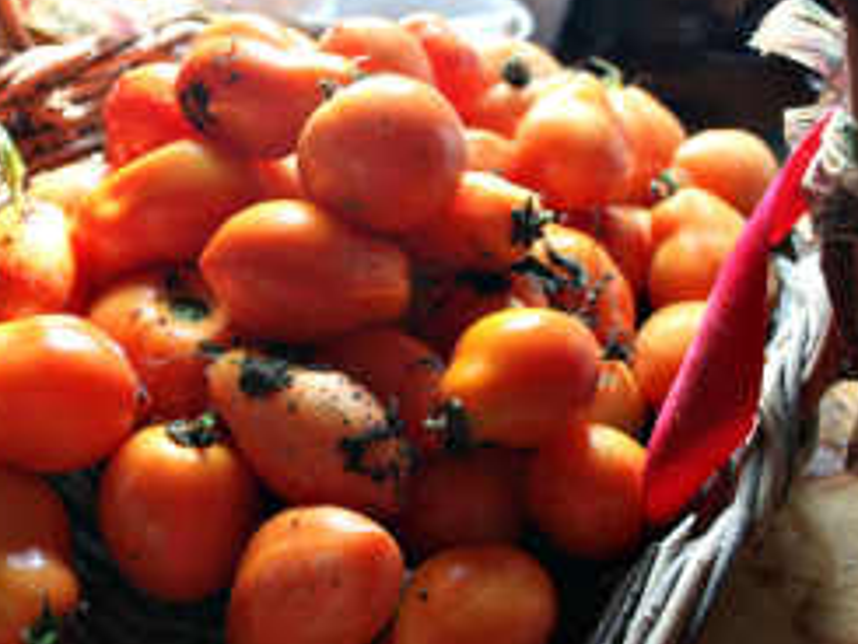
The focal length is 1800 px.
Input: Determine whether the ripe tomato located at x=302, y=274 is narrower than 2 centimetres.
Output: No.
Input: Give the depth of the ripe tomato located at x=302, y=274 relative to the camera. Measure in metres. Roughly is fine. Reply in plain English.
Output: The ripe tomato located at x=302, y=274 sits 0.60 metres from the camera.
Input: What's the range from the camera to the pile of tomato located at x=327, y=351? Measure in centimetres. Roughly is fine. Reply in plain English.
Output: From where the picture was taken, the pile of tomato located at x=327, y=351 is about 63 centimetres away.
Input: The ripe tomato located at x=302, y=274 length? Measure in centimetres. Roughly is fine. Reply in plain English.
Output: The span of the ripe tomato located at x=302, y=274 along its longest direction is 7 centimetres.
